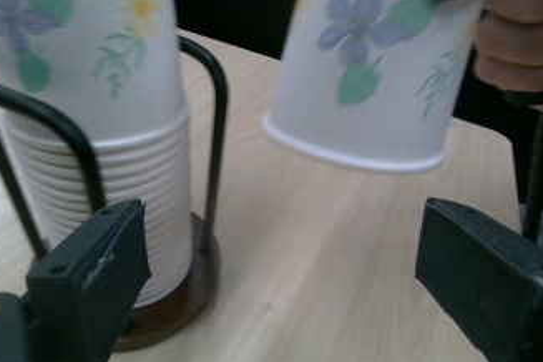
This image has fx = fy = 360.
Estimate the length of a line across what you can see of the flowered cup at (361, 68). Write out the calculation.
Actual span ≈ 6.1 cm
Edge pixels: (285, 49), (458, 92)
Span in the image = sqrt((458 - 285)^2 + (92 - 49)^2) = 178 px
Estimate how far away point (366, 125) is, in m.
0.119
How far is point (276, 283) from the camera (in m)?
0.228
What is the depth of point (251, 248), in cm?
24.7
